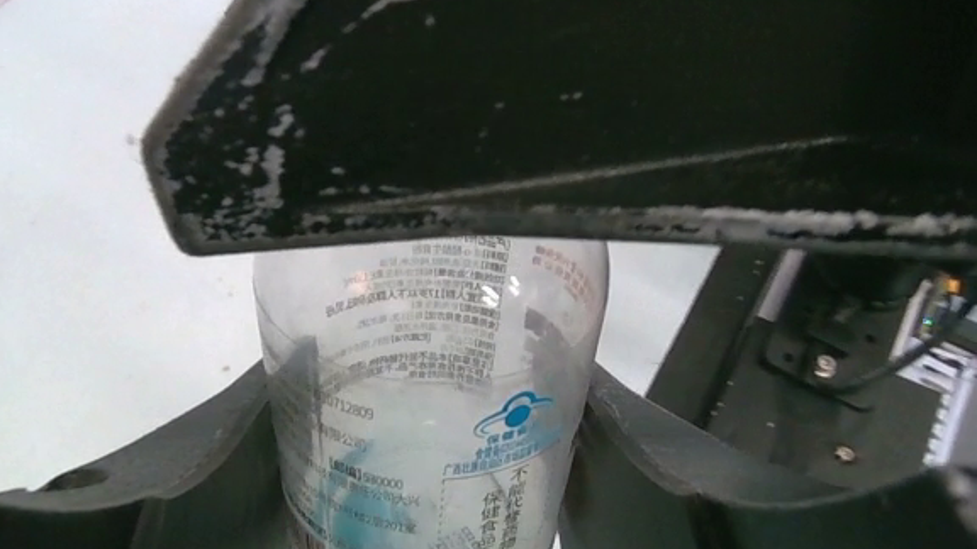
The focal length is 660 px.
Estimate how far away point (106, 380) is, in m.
0.463
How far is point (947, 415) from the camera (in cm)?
40.6
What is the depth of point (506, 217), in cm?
6.3
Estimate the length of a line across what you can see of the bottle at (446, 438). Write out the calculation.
Real span ≈ 4.6 cm
Edges: (279, 452), (575, 429)
Apparent span = √((575 - 279)² + (452 - 429)²) = 297 px
